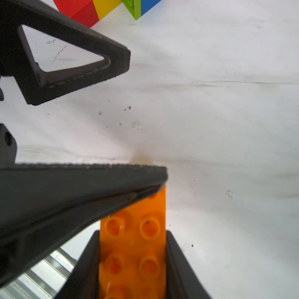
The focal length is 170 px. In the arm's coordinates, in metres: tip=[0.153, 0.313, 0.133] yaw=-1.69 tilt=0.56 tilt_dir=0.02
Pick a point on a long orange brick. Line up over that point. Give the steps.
Long orange brick: pixel (132, 254)
Spot straight below the gripper: (132, 244)
Error right in the image: about 0.001 m
Error up in the image: about 0.005 m, after correcting for the viewing angle (in raw pixels, the point is below the landing spot)
Image right, in the arm's axes = (cos(yaw), sin(yaw)) = (cos(-1.69), sin(-1.69)) = (-0.119, -0.993)
Image up, in the arm's axes = (-sin(yaw), cos(yaw)) = (0.993, -0.119)
Move = error right * image right + error up * image up = 0.001 * (-0.119, -0.993) + 0.005 * (0.993, -0.119) = (0.005, -0.002) m
Goal = tip + move = (0.153, 0.313) + (0.005, -0.002) = (0.158, 0.311) m
Distance to move = sqrt(0.005^2 + (-0.002)^2) = 0.005 m
Already lined up (within 0.02 m)? 0.005 < 0.02, so yes
